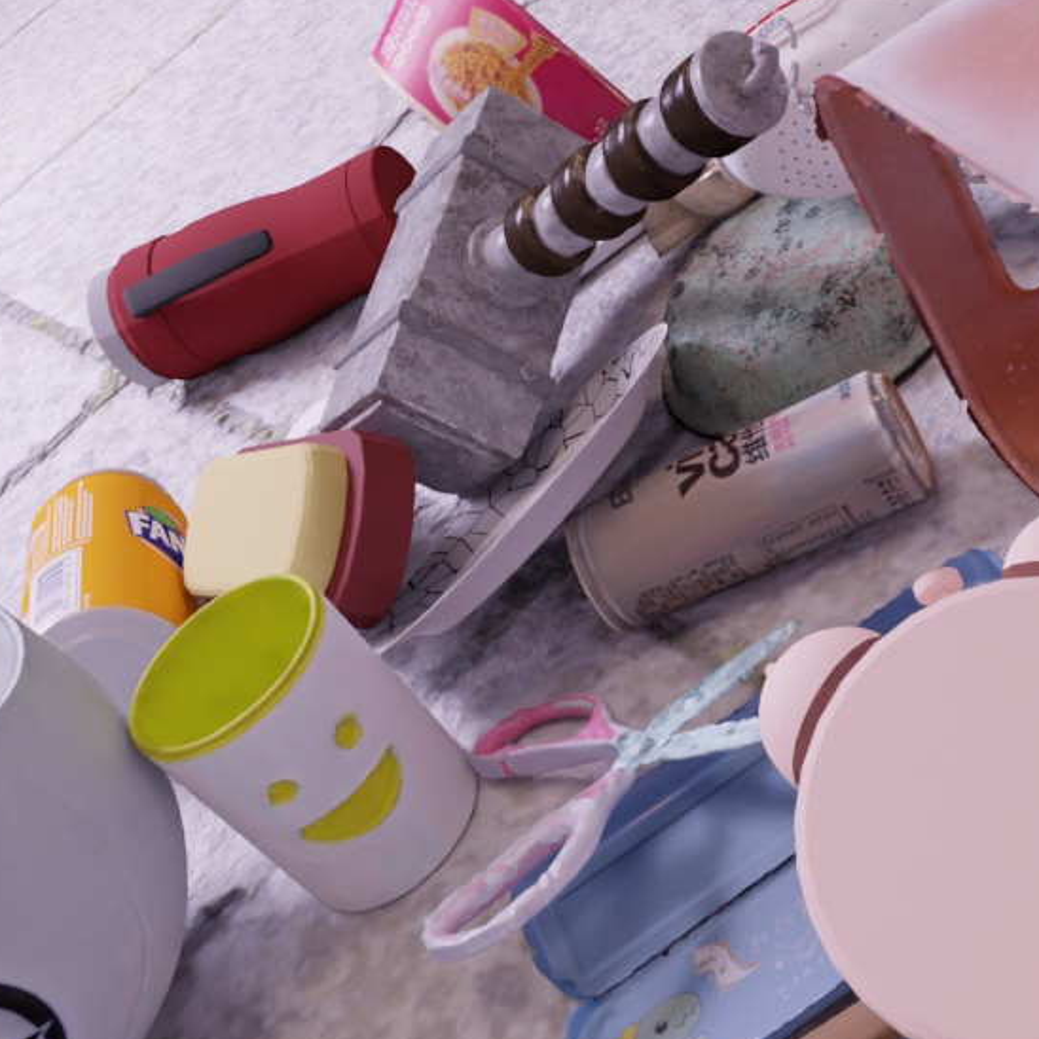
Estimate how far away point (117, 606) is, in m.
0.791
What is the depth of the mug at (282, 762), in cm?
64.8
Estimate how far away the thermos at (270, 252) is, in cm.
100.9
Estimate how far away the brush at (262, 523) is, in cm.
77.3
